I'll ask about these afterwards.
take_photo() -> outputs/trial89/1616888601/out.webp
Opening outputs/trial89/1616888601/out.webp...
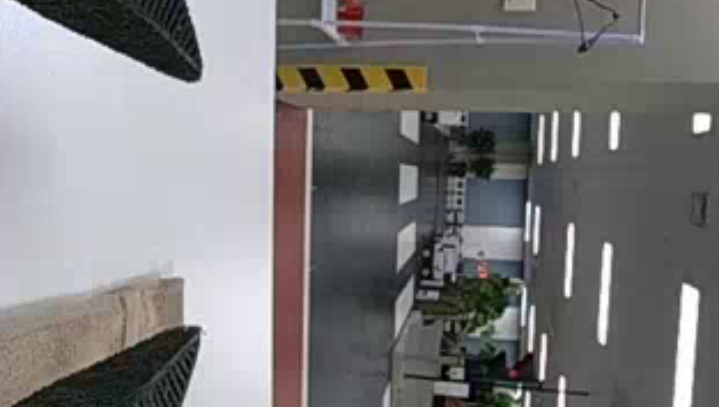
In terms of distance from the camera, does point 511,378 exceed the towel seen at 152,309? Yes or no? Yes
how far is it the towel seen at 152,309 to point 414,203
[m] About 7.90 m
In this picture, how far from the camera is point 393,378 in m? About 6.52 m
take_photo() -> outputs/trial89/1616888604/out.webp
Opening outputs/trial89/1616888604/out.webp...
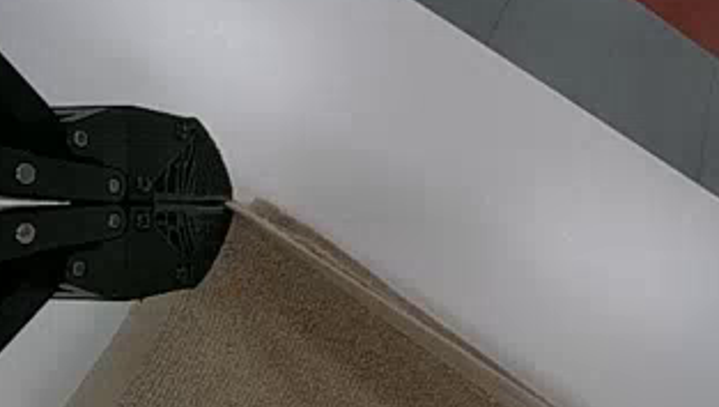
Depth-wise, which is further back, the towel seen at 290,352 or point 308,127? Point 308,127
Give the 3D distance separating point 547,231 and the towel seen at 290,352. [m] About 0.17 m
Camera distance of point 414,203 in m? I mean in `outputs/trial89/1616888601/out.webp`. About 8.17 m
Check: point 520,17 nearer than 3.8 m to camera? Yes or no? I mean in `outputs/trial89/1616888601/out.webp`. Yes
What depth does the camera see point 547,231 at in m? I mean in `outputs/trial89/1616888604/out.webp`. About 0.31 m
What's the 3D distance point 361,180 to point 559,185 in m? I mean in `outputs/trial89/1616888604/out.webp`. About 0.14 m
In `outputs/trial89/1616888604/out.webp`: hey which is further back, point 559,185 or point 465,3 Point 465,3
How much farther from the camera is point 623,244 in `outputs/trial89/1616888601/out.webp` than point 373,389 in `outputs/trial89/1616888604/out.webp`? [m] 5.14 m
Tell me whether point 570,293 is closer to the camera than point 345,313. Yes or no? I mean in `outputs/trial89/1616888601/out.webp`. No
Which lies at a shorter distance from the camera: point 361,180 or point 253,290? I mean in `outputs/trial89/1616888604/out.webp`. Point 253,290
